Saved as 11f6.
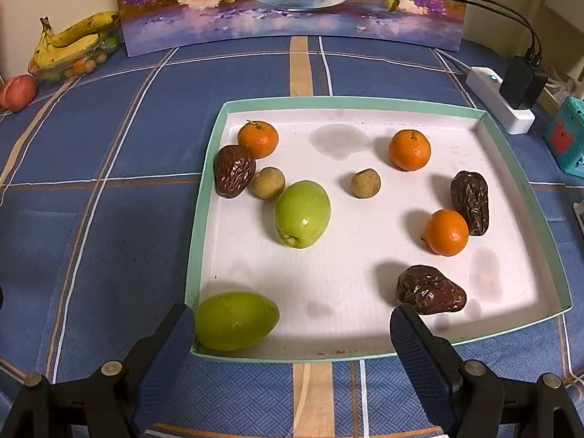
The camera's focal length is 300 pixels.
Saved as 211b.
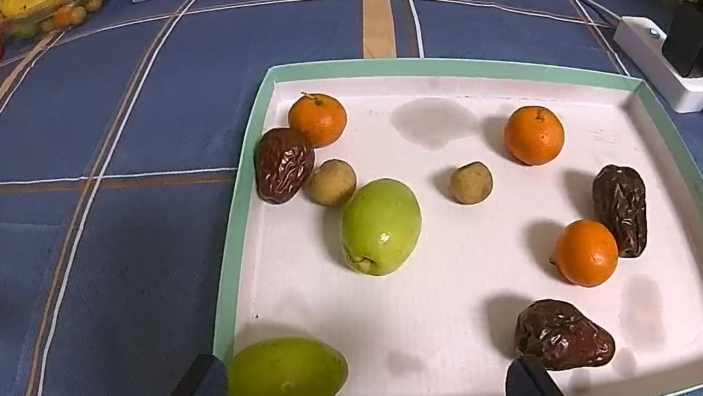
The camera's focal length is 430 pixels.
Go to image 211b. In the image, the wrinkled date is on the right.
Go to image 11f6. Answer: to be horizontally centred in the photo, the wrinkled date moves left.
